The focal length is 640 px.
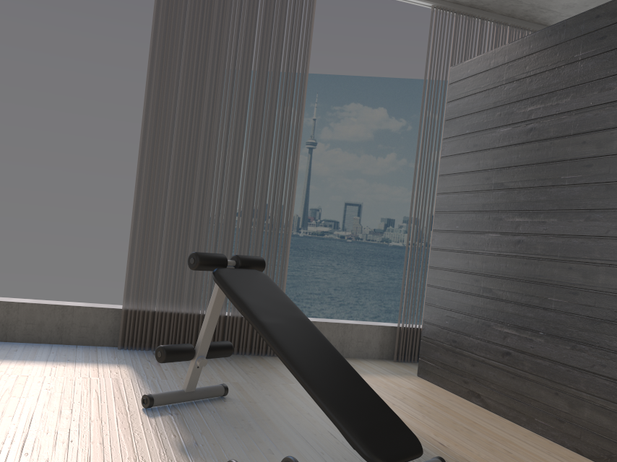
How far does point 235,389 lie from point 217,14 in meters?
2.53

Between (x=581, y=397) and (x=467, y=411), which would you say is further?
(x=467, y=411)

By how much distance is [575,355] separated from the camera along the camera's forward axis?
120 inches

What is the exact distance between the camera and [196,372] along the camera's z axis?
308 centimetres

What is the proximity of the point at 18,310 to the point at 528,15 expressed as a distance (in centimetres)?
429

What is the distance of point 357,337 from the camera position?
15.9 feet

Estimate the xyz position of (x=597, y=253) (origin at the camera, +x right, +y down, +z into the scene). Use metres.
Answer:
(1.34, 0.10, 3.00)

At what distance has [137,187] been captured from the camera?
4.23 meters

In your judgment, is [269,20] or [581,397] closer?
[581,397]

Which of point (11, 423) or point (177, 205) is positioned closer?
point (11, 423)

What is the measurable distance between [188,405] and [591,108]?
242 cm

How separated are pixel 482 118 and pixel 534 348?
1473 mm

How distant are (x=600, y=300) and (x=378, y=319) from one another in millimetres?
30926

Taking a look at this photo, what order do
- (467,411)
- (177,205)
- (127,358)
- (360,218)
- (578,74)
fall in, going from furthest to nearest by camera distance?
(360,218) → (177,205) → (127,358) → (467,411) → (578,74)

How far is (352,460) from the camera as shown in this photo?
2.54m

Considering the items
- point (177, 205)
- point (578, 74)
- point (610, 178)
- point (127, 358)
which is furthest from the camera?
point (177, 205)

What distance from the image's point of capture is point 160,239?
14.1 ft

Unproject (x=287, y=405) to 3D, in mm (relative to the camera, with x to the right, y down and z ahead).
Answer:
(-106, 894, 3267)

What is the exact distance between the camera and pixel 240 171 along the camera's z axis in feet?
14.7

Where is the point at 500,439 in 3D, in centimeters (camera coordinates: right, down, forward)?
(92, 100, 306)

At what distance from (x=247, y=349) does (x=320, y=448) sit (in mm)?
1916

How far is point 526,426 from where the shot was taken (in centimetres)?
332

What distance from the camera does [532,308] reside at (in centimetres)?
338
